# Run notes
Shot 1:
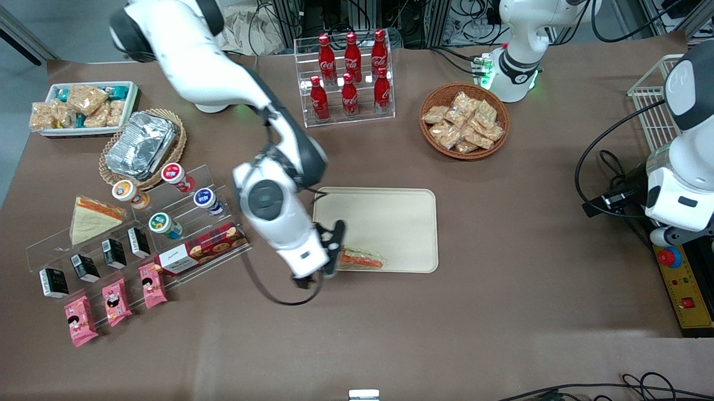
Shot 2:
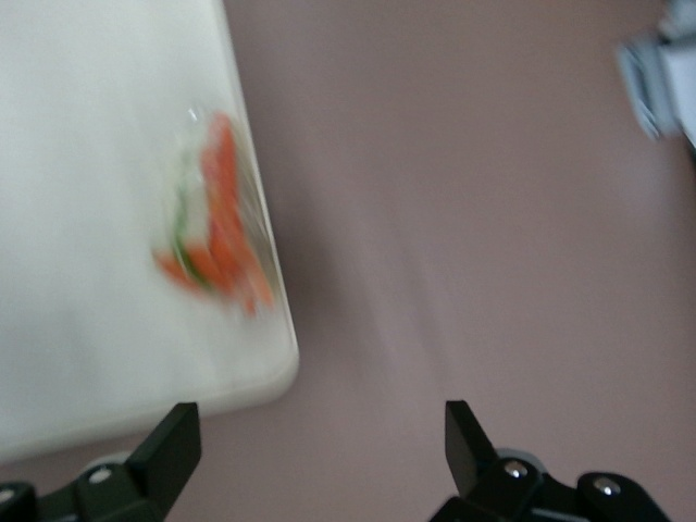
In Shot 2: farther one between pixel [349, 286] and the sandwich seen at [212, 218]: Pixel [349, 286].
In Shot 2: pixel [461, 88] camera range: 344 mm.
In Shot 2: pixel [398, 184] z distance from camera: 340 mm.
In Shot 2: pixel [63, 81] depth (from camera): 321 mm.
